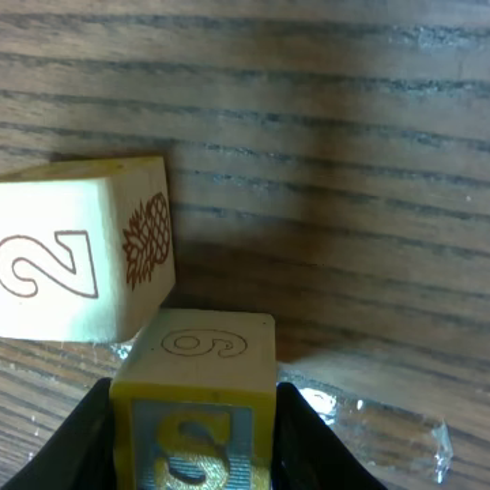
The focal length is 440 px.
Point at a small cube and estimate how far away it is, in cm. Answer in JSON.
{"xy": [70, 218], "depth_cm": 7.5}
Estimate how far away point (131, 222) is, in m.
0.082
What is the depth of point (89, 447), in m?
0.066
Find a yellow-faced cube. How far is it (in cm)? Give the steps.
Position in the image: (193, 389)
Edges: (112, 399), (275, 399)
Apparent size = 275 - 112 = 163 px
Actual size ~ 2.8 cm
Distance from the camera = focal length * actual size / apparent size = 440 * 2.8 / 163 = 7.6 cm
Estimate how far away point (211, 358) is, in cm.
8.4
